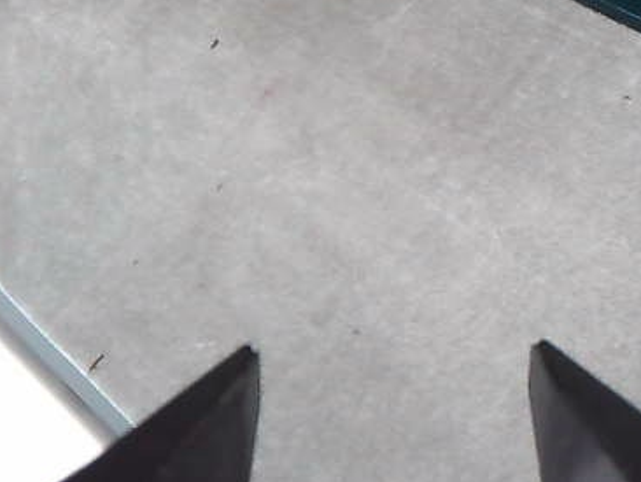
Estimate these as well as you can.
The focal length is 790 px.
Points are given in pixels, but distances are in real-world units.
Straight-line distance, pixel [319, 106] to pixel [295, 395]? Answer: 12.8 cm
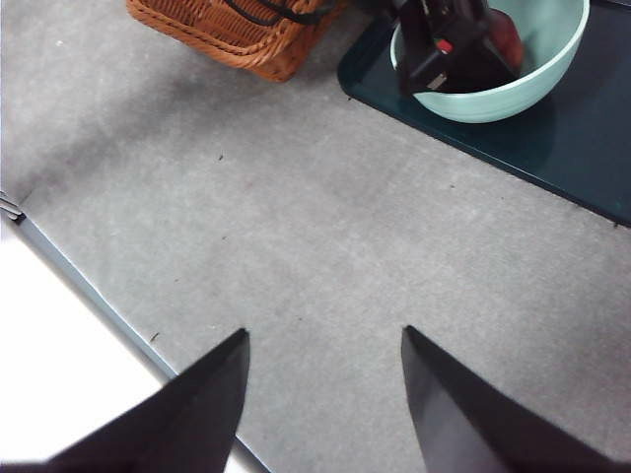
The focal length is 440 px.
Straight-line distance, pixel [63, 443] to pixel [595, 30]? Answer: 49.9 cm
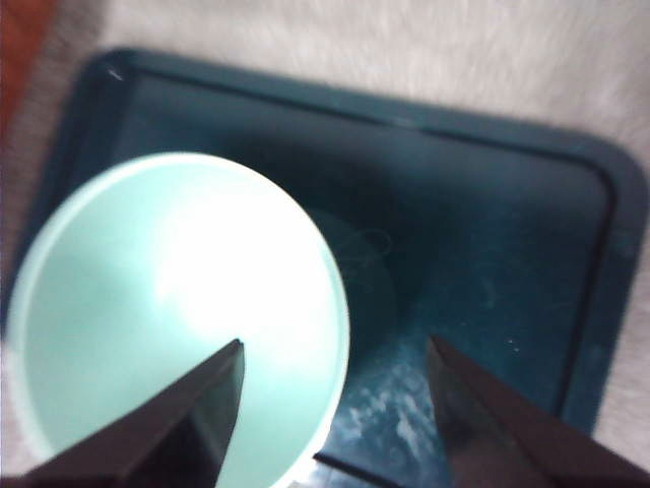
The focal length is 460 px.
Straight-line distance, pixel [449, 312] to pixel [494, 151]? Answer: 6.8 cm
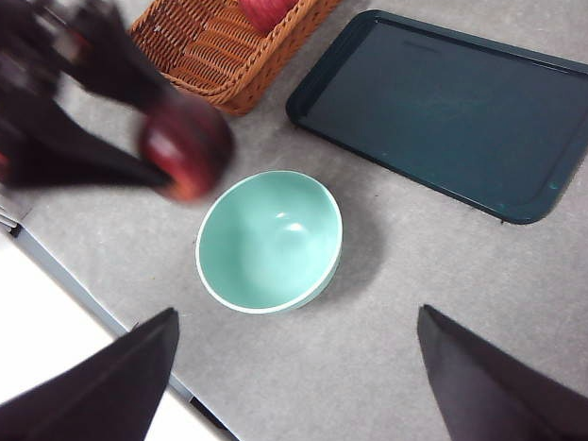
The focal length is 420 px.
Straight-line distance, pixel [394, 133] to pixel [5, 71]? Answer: 30.6 cm
